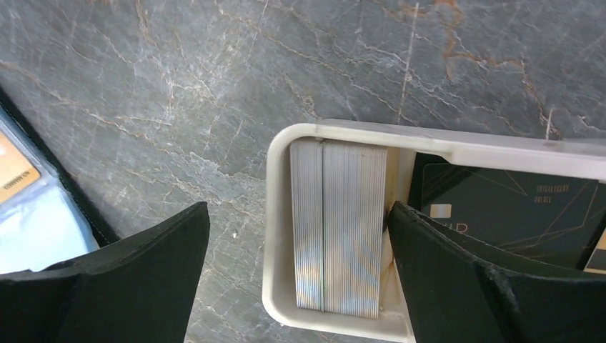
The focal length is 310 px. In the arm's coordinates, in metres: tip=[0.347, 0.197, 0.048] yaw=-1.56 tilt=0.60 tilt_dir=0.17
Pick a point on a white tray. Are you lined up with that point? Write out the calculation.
White tray: at (567, 158)
Spot straight below the gripper: (298, 207)
Error right in the image ≈ 0.105 m
Error up in the image ≈ 0.030 m
Image right, in the arm's axes = (cos(yaw), sin(yaw)) = (cos(-1.56), sin(-1.56)) = (0.011, -1.000)
Image up, in the arm's axes = (-sin(yaw), cos(yaw)) = (1.000, 0.011)
Move = error right · image right + error up · image up = 0.105 · (0.011, -1.000) + 0.030 · (1.000, 0.011) = (0.031, -0.105) m
New position = tip + move = (0.347, 0.197) + (0.031, -0.105) = (0.378, 0.092) m
Distance to move = √(0.031² + (-0.105)²) = 0.109 m
Lined up (within 0.02 m)? 0.109 ≥ 0.02, so no
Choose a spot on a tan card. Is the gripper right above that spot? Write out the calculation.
Tan card: at (19, 174)
Spot straight below the gripper: (298, 207)
Error right in the image ≈ -0.191 m
Error up in the image ≈ -0.001 m
Image right, in the arm's axes = (cos(yaw), sin(yaw)) = (cos(-1.56), sin(-1.56)) = (0.011, -1.000)
Image up, in the arm's axes = (-sin(yaw), cos(yaw)) = (1.000, 0.011)
Move = error right · image right + error up · image up = -0.191 · (0.011, -1.000) + (-0.001) · (1.000, 0.011) = (-0.003, 0.191) m
New position = tip + move = (0.347, 0.197) + (-0.003, 0.191) = (0.344, 0.388) m
Distance to move = √((-0.003)² + 0.191²) = 0.191 m
Lined up (within 0.02 m)? 0.191 ≥ 0.02, so no
